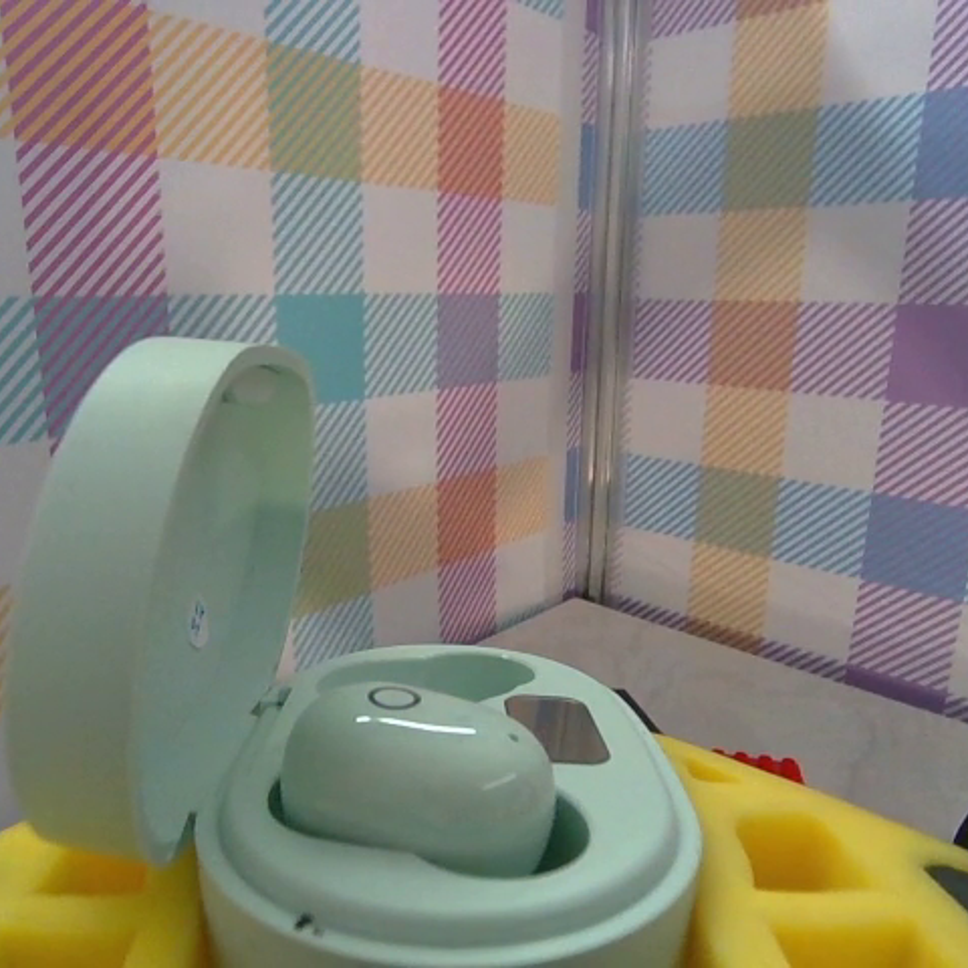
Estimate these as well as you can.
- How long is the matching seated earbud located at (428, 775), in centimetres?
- about 2.3 cm
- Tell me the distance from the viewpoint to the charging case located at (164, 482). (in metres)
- about 0.049 m
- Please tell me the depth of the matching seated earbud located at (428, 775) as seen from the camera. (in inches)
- about 2.4 in
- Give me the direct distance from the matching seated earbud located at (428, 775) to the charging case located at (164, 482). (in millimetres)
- about 30 mm
